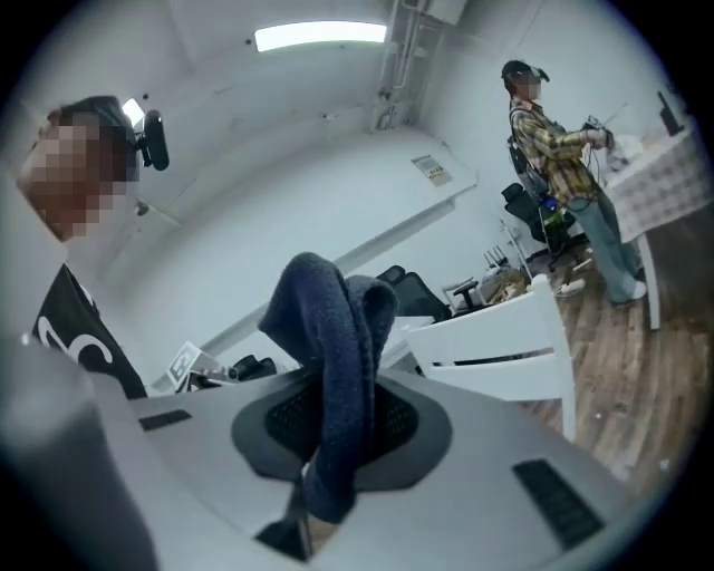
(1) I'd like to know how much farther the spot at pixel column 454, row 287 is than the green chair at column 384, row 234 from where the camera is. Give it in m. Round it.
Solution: I can't spot any green chair.
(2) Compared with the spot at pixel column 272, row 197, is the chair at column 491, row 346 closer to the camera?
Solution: yes
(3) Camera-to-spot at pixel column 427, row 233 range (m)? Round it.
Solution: 1.9 meters, roughly.
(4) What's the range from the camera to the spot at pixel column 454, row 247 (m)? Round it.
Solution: About 1.8 meters.
